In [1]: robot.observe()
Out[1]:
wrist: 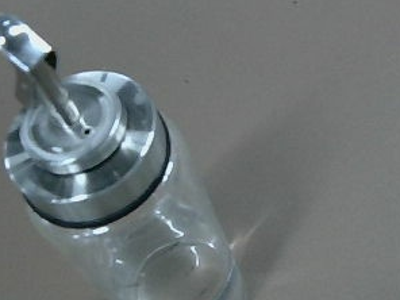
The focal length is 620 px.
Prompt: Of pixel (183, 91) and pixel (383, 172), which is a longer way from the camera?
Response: Pixel (183, 91)

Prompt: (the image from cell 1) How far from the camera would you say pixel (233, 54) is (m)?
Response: 0.420 metres

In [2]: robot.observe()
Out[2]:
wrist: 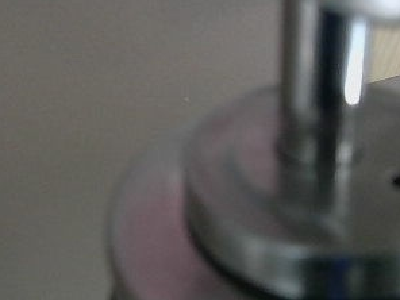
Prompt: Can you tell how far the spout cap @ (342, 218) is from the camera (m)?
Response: 0.118 metres

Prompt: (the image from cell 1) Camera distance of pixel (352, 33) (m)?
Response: 0.407 metres

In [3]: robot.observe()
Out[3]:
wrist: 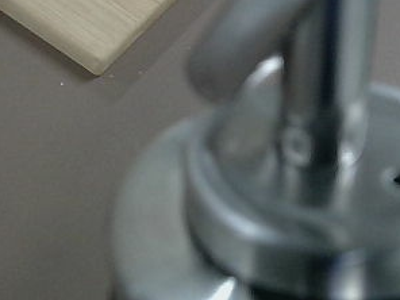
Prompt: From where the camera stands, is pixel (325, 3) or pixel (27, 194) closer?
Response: Pixel (325, 3)

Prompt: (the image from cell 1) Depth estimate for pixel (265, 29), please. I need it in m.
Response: 0.425 metres

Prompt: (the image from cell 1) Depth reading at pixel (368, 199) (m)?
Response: 0.345 metres

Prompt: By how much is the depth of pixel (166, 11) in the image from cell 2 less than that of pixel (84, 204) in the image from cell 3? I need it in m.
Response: 0.075 metres

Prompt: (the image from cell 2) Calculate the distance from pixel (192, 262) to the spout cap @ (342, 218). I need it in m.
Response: 0.033 metres

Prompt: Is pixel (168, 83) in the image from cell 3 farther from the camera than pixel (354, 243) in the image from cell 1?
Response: Yep

